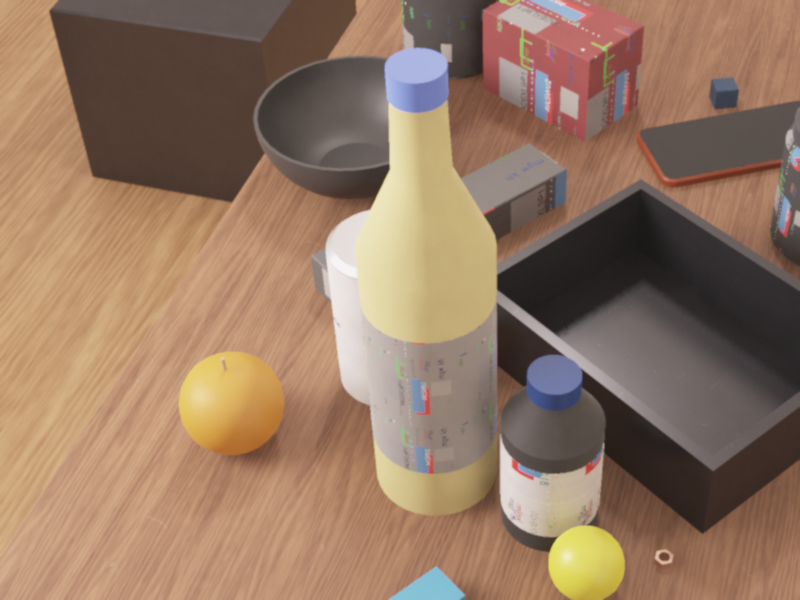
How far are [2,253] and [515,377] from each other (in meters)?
1.77

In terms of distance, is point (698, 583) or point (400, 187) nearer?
point (400, 187)

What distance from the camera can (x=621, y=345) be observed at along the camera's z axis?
0.92 metres

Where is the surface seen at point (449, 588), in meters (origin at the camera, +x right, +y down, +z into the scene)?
(0.028, 0.164, 0.773)

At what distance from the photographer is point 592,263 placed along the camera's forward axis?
96.7cm

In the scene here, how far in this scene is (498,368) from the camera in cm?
91.8

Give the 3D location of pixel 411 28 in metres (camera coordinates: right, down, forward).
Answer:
(0.010, -0.229, 1.147)

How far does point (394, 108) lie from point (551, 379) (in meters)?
0.18

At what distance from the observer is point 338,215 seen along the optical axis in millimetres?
1044

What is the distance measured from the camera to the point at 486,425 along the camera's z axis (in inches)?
31.42

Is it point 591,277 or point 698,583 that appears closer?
point 698,583

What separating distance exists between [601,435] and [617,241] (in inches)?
9.74

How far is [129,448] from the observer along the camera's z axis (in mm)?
884

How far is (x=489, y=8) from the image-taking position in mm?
1103

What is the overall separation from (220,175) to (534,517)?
180.5cm

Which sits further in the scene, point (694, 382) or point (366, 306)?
point (694, 382)

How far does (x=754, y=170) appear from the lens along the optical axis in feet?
3.45

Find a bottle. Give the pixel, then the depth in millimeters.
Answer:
[550, 454], 749 millimeters
